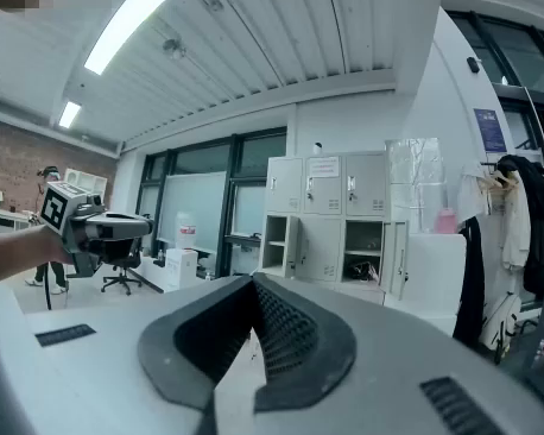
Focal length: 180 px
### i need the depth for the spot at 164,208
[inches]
121.2 inches

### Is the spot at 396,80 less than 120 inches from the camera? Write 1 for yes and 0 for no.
1

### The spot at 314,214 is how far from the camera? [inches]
50.0 inches

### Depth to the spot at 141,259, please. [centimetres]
283.5 centimetres

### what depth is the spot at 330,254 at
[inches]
47.7 inches

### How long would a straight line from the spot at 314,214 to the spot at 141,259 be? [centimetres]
320.0 centimetres

